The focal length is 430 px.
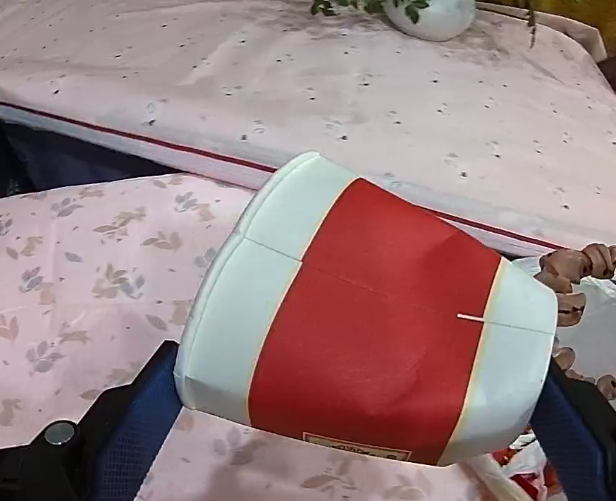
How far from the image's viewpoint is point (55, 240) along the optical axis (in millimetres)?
346

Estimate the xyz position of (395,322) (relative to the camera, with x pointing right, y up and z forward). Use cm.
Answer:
(2.0, -1.7, 9.9)

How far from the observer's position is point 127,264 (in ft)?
1.12

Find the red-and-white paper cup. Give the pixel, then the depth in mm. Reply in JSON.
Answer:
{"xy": [368, 317], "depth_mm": 100}

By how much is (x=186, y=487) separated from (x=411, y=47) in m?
0.64

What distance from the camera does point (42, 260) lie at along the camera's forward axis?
331 mm

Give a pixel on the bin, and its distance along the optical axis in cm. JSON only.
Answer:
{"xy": [604, 324], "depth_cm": 36.4}

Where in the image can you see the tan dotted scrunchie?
[612,265]

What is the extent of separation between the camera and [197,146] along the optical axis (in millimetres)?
400

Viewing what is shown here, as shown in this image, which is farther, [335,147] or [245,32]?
[245,32]

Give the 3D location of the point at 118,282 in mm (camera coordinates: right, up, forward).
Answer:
(-155, -28, 330)

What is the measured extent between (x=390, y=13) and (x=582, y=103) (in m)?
0.36

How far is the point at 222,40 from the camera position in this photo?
54.9cm

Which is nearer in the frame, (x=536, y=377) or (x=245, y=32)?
(x=536, y=377)

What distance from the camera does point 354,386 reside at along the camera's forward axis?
0.309 ft

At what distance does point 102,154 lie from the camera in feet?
1.40

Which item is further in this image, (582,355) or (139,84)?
(139,84)

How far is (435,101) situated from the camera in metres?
0.50

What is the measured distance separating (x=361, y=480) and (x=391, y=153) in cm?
29.5

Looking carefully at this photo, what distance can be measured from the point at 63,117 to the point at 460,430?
484 mm
